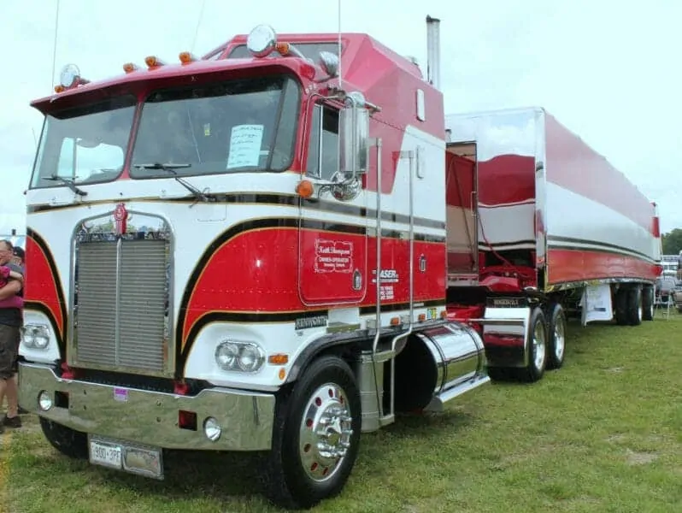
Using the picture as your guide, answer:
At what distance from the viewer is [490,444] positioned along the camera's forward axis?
20.7ft

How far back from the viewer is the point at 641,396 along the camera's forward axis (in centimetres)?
841

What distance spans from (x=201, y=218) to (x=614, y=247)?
11.7 m

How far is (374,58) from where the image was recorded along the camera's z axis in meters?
5.69

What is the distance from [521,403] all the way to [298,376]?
4464 millimetres

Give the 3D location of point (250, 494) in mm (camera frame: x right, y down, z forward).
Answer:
(-648, 1710, 4832)

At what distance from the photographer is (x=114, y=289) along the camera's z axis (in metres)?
4.68

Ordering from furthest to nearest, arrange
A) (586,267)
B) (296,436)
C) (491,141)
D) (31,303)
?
(586,267) → (491,141) → (31,303) → (296,436)

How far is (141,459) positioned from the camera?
4.50m

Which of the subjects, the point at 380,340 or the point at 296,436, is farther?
the point at 380,340

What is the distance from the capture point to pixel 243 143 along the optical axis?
14.5 feet

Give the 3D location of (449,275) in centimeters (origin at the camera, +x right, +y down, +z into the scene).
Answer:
(152, 27, 940)

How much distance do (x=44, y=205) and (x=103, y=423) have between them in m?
1.75

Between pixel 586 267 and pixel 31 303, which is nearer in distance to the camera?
pixel 31 303

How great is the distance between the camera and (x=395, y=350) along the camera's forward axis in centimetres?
578

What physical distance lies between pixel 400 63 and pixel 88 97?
2696 millimetres

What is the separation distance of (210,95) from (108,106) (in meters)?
0.92

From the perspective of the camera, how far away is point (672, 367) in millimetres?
10547

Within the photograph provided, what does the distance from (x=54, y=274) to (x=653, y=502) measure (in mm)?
4675

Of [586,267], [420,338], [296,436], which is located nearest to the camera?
[296,436]

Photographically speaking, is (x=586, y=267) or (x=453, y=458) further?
(x=586, y=267)

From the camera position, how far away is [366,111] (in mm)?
4520

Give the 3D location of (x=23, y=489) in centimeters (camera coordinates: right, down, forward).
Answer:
(-234, 172, 496)
